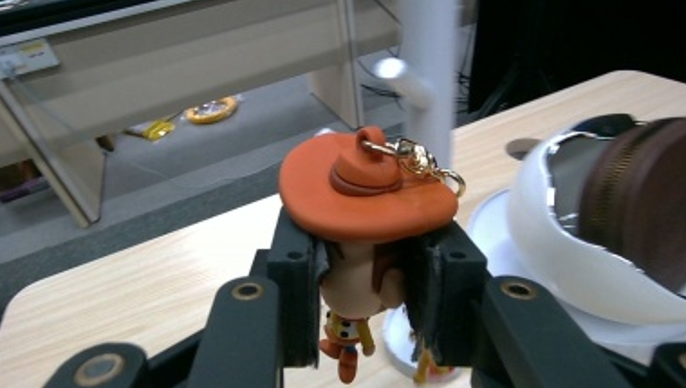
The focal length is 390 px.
* **sensor-to-cowboy figurine keychain @ <356, 246> distance:** 8.7 cm
* **farther one between the white post @ <430, 65> and the brown pouch @ <647, 201>:** the brown pouch
* **the white bowl @ <569, 246> observed depth:** 22.0 cm
* **the point at <100, 277> camera range:** 36.3 cm
* **the point at <410, 152> observed depth:** 9.1 cm
* **the cowboy figurine keychain @ <356, 246> / the white post @ <430, 65> distance:** 8.2 cm
* **camera-to-point at <580, 78> distance:** 129.3 cm
